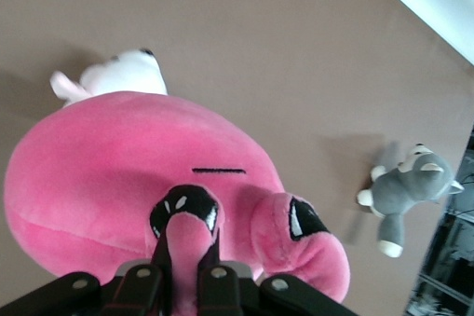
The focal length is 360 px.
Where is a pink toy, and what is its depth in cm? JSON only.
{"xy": [96, 174], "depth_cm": 17.8}
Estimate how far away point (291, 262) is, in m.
0.165
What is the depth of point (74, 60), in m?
0.517
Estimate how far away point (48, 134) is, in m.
0.189
